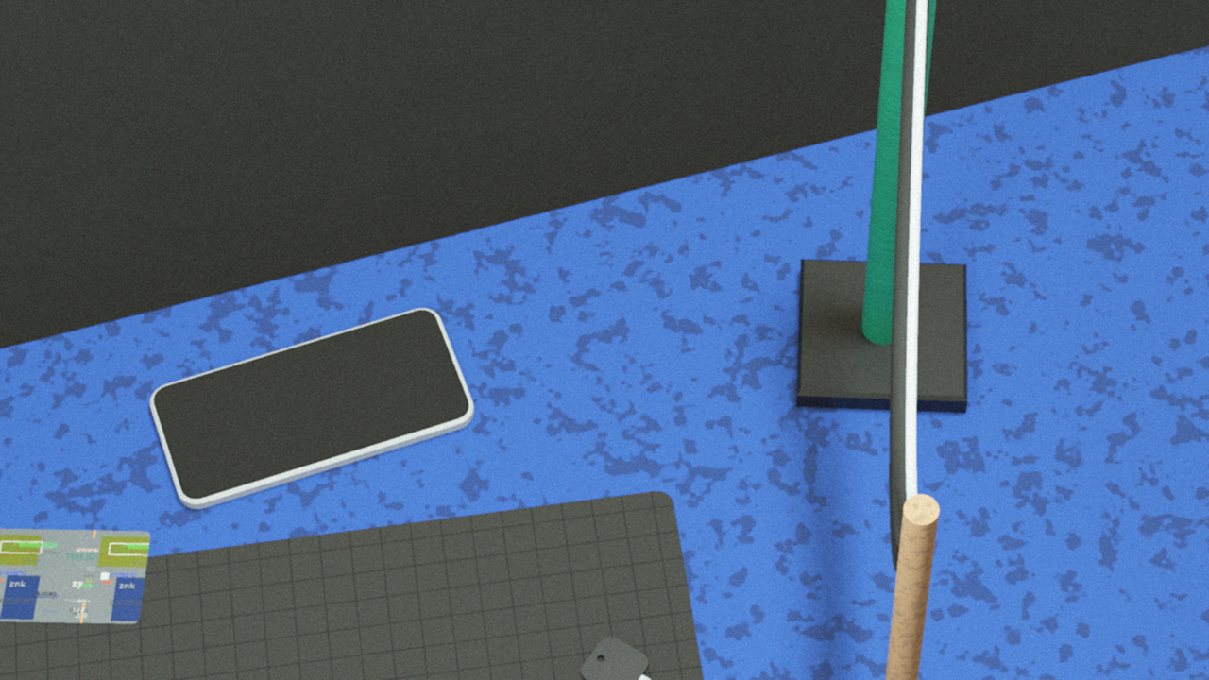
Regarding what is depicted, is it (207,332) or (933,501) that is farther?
(207,332)

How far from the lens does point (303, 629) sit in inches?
59.84

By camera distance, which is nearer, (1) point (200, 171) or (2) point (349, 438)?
(2) point (349, 438)

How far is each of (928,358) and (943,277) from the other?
5.3 centimetres

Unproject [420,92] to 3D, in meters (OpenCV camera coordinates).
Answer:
(-0.118, -0.159, 1.932)

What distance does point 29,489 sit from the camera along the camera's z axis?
157.1cm

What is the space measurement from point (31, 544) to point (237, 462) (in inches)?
4.45

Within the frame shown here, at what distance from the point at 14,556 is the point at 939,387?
1.592ft

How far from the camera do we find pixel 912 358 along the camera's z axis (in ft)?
4.07

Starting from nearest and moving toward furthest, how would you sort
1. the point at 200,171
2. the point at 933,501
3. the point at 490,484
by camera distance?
the point at 933,501 < the point at 490,484 < the point at 200,171

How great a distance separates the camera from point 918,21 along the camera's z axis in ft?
4.14

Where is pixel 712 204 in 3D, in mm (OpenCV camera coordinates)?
(60, -75, 1661)

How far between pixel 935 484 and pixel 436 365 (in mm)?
270

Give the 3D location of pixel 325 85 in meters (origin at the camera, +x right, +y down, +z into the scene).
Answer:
(-0.176, -0.160, 1.900)

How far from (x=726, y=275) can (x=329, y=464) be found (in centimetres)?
24.1

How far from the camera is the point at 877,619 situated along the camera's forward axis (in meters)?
1.51

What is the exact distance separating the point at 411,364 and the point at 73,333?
186 mm

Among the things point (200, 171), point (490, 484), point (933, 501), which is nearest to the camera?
point (933, 501)

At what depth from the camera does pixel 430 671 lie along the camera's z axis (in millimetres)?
1505

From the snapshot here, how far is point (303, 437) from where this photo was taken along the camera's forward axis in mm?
1574

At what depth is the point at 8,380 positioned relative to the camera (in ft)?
5.28

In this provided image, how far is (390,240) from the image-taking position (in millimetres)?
2052
